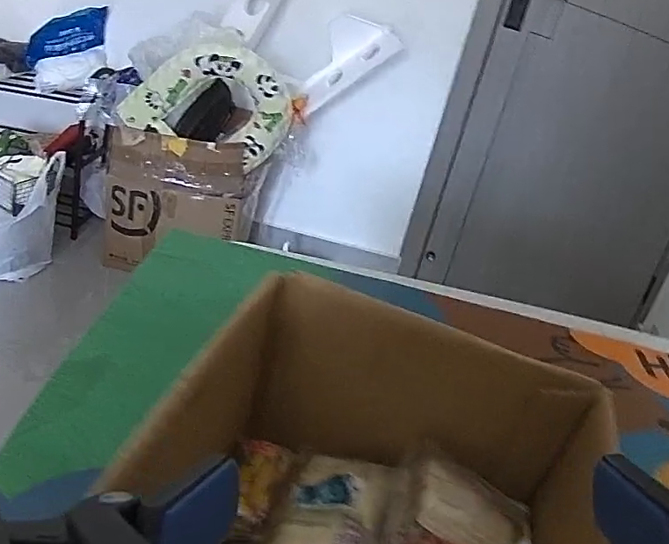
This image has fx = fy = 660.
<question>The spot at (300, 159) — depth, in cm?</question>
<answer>About 191.7 centimetres.</answer>
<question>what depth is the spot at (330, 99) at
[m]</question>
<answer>About 1.827 metres.</answer>
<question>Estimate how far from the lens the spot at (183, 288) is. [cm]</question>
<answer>About 44.6 centimetres.</answer>
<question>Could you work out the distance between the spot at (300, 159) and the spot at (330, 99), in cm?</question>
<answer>About 20.3 centimetres.</answer>
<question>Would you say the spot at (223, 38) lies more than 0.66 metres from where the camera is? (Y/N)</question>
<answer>Y.</answer>
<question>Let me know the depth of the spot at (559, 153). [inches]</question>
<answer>About 71.9 inches.</answer>
